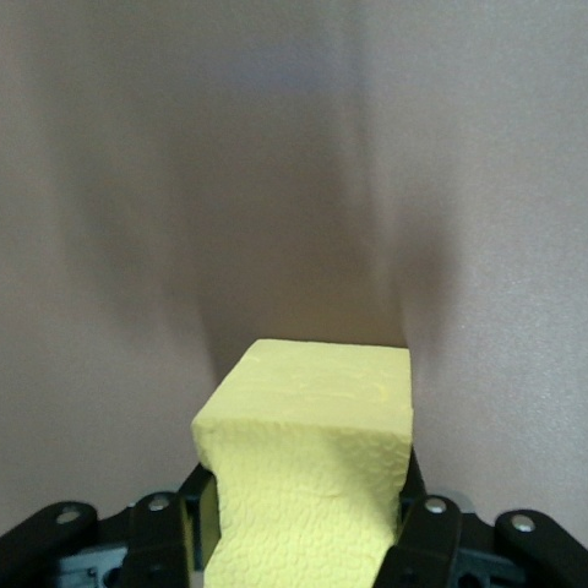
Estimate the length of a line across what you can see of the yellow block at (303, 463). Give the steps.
Real size ≈ 5.4 cm
Edges: (202, 463), (407, 463)
Apparent size = 407 − 202 = 205 px
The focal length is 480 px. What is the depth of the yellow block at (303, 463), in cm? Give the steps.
Distance from the camera = focal length × real size ÷ apparent size = 480 × 5.4 ÷ 205 = 12.6 cm
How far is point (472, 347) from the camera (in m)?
0.17
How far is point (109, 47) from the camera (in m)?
0.16
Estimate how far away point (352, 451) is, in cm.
11.8
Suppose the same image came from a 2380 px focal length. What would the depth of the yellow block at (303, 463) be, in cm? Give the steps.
Distance from the camera = focal length × real size ÷ apparent size = 2380 × 5.4 ÷ 205 = 62.7 cm
